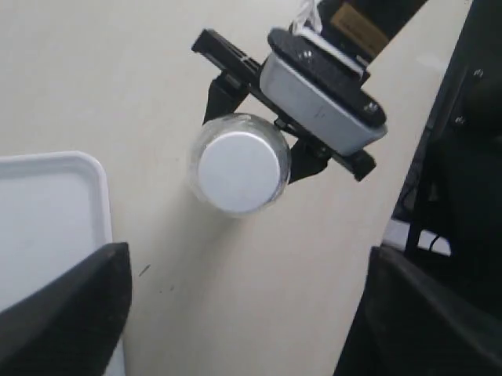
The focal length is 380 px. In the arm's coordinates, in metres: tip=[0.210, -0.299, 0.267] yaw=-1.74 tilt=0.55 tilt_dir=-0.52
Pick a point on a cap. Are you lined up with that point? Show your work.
Cap: pixel (238, 171)
Where the gripper would land: (194, 244)
Error right in the picture ≈ 0.006 m
Error up in the picture ≈ 0.042 m
Picture right, in the arm's axes = (cos(yaw), sin(yaw)) = (cos(-1.74), sin(-1.74)) = (-0.168, -0.986)
Picture up, in the arm's axes = (-sin(yaw), cos(yaw)) = (0.986, -0.168)
Move = error right * picture right + error up * picture up = 0.006 * (-0.168, -0.986) + 0.042 * (0.986, -0.168) = (0.040, -0.013) m
New position = tip + move = (0.210, -0.299) + (0.040, -0.013) = (0.250, -0.312) m
Distance to move = sqrt(0.040^2 + (-0.013)^2) = 0.042 m
Lined up (within 0.02 m)? 0.042 >= 0.02, so no
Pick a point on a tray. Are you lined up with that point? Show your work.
Tray: pixel (47, 211)
Where the gripper would land: (194, 244)
Error right in the picture ≈ -0.138 m
Error up in the picture ≈ 0.032 m
Picture right, in the arm's axes = (cos(yaw), sin(yaw)) = (cos(-1.74), sin(-1.74)) = (-0.168, -0.986)
Picture up, in the arm's axes = (-sin(yaw), cos(yaw)) = (0.986, -0.168)
Move = error right * picture right + error up * picture up = -0.138 * (-0.168, -0.986) + 0.032 * (0.986, -0.168) = (0.055, 0.131) m
New position = tip + move = (0.210, -0.299) + (0.055, 0.131) = (0.265, -0.168) m
Distance to move = sqrt(0.055^2 + 0.131^2) = 0.142 m
Lined up (within 0.02 m)? 0.142 >= 0.02, so no
